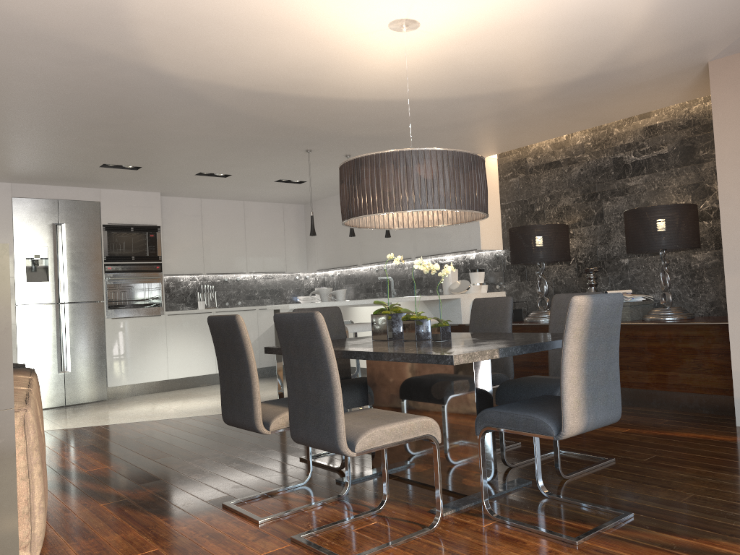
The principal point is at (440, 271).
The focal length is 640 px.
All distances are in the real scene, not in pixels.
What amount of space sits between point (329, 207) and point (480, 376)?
6453 mm

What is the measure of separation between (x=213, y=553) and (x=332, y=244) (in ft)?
22.0

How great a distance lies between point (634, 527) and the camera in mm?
2613

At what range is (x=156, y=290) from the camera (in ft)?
25.9

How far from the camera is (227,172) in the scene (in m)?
7.05

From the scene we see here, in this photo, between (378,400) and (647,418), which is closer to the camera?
(378,400)

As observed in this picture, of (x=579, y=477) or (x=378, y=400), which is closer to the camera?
(x=579, y=477)

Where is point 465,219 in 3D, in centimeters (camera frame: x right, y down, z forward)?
(14, -29, 360)

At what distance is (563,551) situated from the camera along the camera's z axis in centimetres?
241

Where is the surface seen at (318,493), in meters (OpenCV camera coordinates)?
(-0.64, 1.16, 3.34)

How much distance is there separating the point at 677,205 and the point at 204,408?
4.85 m

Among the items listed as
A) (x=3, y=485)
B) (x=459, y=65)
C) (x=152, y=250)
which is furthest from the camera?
(x=152, y=250)

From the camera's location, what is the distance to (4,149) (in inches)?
219

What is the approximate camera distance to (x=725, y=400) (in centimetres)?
465

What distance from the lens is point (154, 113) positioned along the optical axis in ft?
15.8

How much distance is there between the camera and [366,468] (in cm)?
377

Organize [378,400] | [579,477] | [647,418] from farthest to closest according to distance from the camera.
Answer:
1. [647,418]
2. [378,400]
3. [579,477]

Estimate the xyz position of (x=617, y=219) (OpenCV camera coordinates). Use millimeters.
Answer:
(1689, -493, 6046)

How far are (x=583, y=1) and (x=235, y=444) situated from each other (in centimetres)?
374

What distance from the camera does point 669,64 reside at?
4405 millimetres

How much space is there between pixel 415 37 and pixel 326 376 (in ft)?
7.14

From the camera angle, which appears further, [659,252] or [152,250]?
[152,250]

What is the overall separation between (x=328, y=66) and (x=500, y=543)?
118 inches
